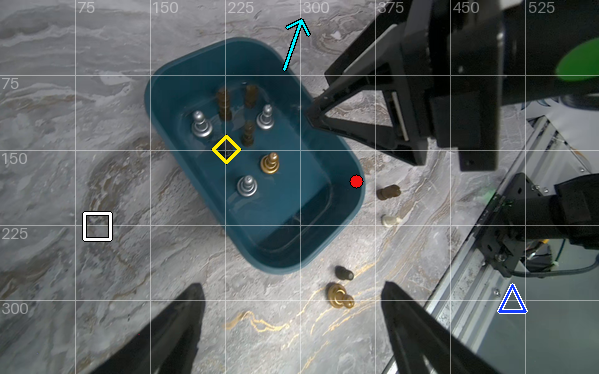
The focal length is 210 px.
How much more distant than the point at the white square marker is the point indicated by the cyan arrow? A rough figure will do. 149 millimetres
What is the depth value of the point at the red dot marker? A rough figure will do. 250 millimetres
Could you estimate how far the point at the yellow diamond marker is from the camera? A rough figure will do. 244 millimetres
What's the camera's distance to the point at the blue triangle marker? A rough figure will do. 327 millimetres
